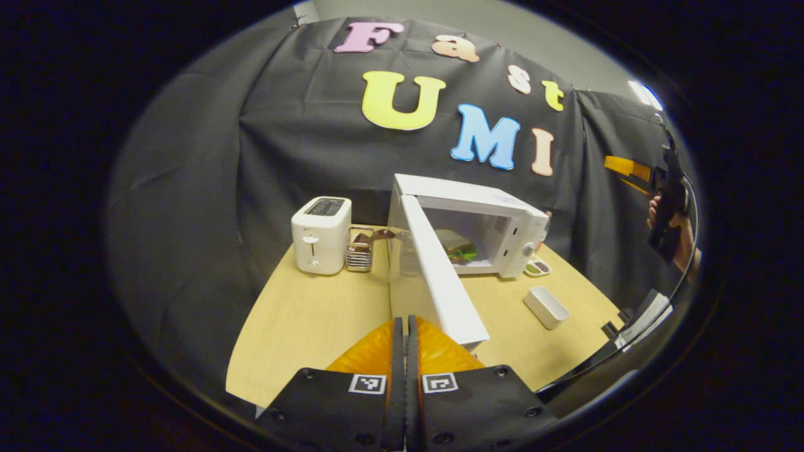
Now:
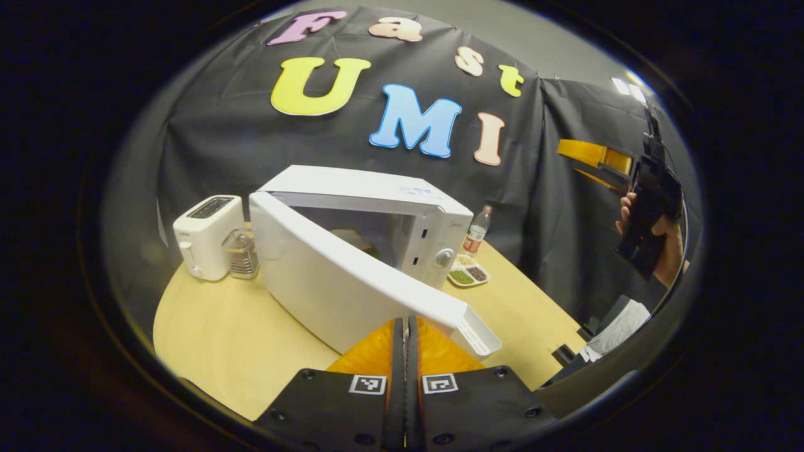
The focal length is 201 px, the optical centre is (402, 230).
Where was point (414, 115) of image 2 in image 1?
[485, 132]
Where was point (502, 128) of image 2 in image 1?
[552, 142]
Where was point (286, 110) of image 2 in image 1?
[380, 122]
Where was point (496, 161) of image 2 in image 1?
[549, 171]
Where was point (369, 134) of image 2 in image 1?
[450, 149]
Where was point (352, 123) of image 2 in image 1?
[435, 137]
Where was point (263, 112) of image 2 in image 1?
[355, 121]
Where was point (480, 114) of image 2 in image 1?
[533, 130]
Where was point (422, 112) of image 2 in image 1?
[490, 129]
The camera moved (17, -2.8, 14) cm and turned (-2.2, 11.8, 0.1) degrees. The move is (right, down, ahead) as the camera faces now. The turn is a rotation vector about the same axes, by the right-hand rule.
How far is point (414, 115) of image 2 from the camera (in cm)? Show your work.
Same point in image 1: (485, 132)
Lens distortion: too large to triangulate
Depth ≈ 67.0 cm
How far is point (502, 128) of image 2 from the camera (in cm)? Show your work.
Same point in image 1: (552, 142)
Lens distortion: too large to triangulate
Depth ≈ 82.4 cm
